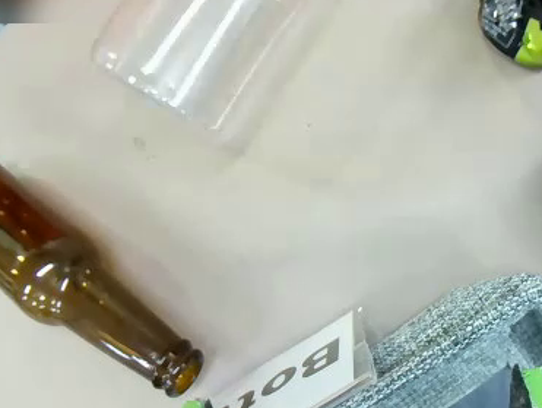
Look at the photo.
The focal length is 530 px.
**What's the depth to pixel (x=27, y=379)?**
292 mm

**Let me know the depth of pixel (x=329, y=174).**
261 mm

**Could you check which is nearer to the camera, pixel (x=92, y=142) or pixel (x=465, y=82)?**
pixel (x=465, y=82)

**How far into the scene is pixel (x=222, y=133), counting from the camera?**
281 mm

